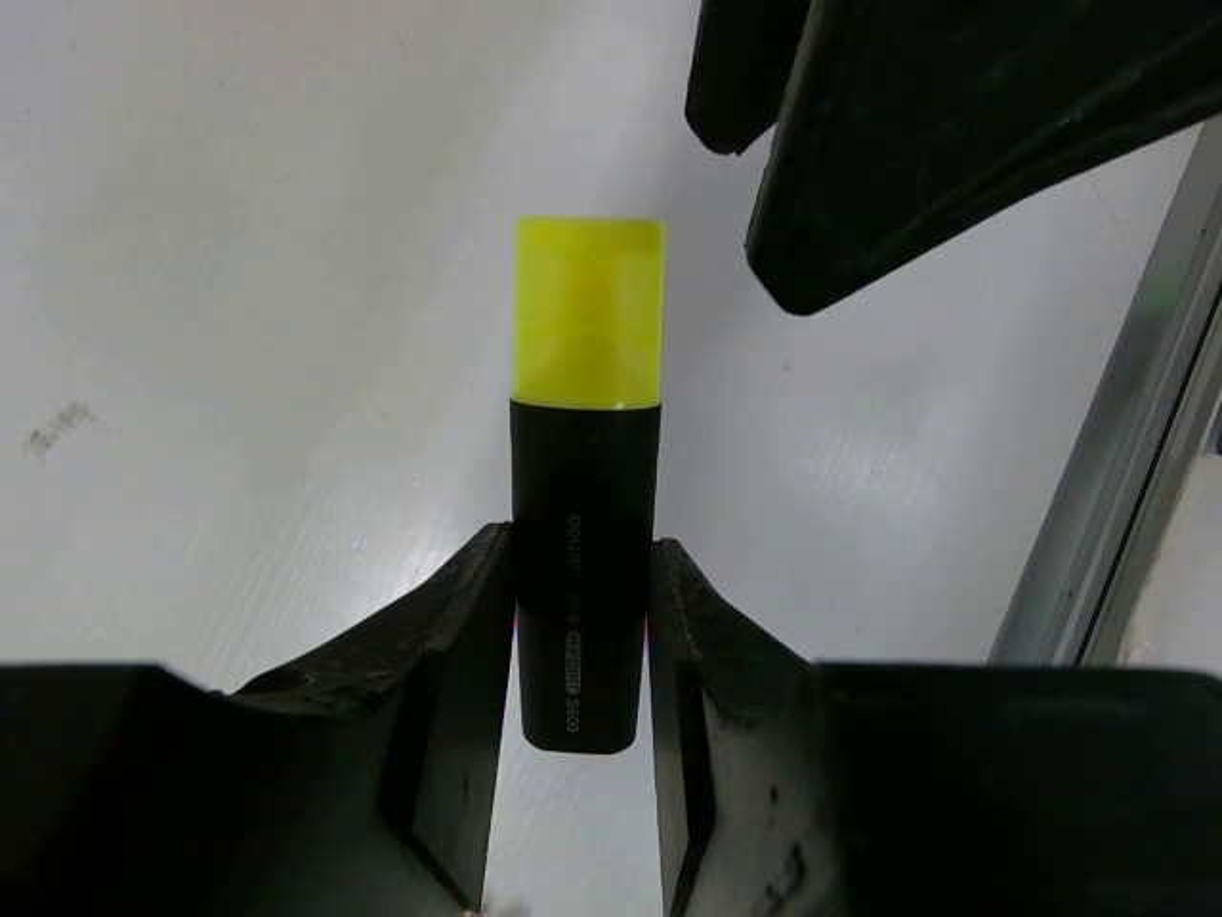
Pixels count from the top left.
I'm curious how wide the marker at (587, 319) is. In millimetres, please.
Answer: 26
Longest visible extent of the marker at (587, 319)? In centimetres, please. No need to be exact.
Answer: 10
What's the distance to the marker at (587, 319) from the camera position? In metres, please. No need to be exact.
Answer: 0.13
